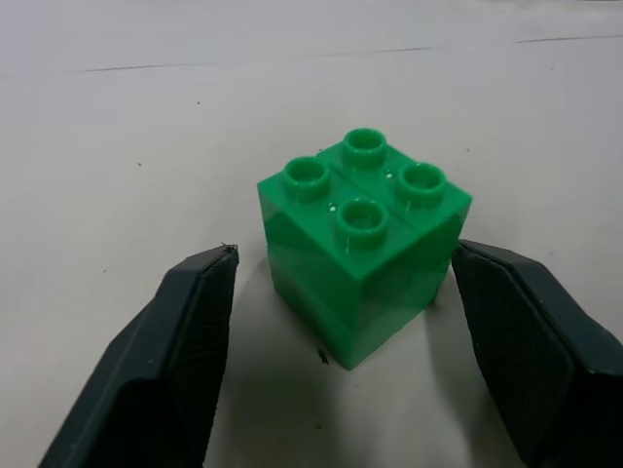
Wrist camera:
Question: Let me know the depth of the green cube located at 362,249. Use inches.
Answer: Approximately 2.8 inches.

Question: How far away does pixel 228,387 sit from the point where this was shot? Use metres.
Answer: Approximately 0.091 metres.

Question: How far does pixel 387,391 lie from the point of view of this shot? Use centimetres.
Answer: Approximately 9.1 centimetres.

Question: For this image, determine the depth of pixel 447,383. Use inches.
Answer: Approximately 3.6 inches.

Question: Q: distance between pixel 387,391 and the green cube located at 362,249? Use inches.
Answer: Approximately 1.6 inches.

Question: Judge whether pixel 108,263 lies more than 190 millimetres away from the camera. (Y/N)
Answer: N.

